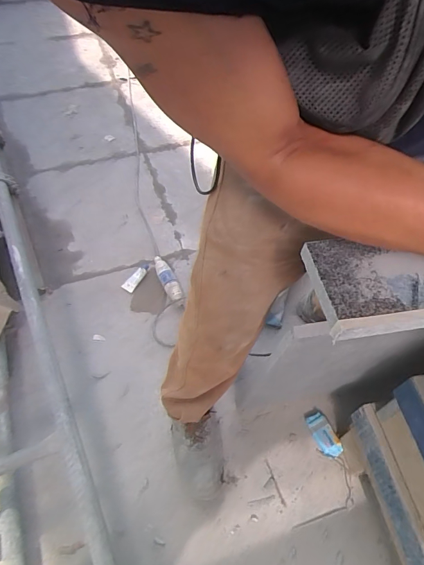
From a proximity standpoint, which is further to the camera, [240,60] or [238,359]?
[238,359]

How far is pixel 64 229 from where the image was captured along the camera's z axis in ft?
4.027

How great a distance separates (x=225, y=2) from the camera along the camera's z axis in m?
0.208

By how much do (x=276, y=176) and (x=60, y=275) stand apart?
98.4 centimetres

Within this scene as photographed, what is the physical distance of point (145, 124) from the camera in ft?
5.269

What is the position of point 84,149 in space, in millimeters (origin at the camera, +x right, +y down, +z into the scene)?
(-502, -525, 1478)

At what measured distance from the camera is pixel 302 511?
34.77 inches

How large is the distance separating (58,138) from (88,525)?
4.344ft

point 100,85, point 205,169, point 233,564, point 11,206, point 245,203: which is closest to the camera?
point 245,203

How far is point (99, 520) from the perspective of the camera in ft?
2.481

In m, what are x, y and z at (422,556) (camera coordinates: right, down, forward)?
(0.369, 0.481, 0.658)

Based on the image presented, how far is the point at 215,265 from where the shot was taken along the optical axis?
55.0 centimetres

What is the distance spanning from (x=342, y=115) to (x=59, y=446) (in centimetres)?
89.4

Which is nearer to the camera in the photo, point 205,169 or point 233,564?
point 233,564

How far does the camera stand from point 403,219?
0.880 ft

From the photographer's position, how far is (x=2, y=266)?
108.9cm

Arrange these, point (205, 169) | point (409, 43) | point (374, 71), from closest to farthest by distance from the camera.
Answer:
1. point (409, 43)
2. point (374, 71)
3. point (205, 169)

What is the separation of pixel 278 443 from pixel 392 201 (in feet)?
2.768

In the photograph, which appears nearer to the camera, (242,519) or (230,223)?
(230,223)

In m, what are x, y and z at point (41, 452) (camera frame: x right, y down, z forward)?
(-0.392, 0.392, 0.862)

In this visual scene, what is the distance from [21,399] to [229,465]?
0.555 m

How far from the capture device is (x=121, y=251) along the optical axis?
1257 millimetres

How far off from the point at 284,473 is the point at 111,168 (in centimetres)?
118.3
